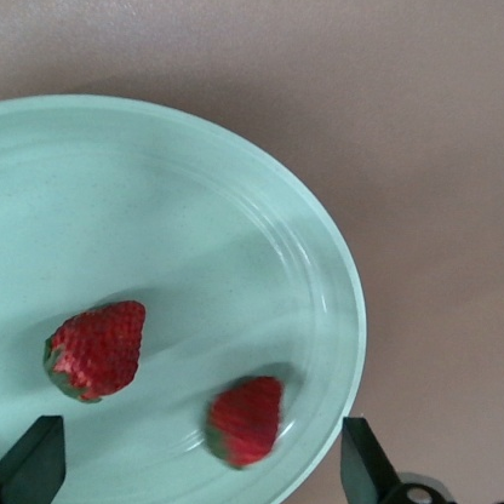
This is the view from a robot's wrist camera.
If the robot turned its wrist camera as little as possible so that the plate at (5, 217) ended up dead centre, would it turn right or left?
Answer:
Left.
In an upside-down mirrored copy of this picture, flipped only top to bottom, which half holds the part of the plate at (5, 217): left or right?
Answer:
Left.
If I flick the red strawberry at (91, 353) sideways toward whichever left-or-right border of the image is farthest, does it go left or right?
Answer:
Right.
